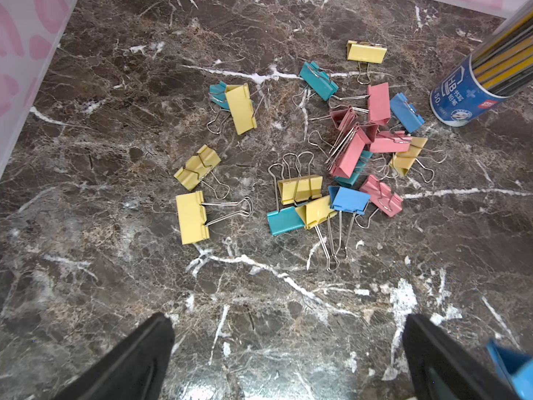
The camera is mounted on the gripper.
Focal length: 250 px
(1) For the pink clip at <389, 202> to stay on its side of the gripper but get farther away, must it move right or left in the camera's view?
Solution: right
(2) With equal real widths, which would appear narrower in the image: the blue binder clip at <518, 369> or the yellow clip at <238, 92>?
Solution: the yellow clip
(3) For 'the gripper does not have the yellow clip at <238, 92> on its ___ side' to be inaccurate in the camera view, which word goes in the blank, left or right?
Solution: left
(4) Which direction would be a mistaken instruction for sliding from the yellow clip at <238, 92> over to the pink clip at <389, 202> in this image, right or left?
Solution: left
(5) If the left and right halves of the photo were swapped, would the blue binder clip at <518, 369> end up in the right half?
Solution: no
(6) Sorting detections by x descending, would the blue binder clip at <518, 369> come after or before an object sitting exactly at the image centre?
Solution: before
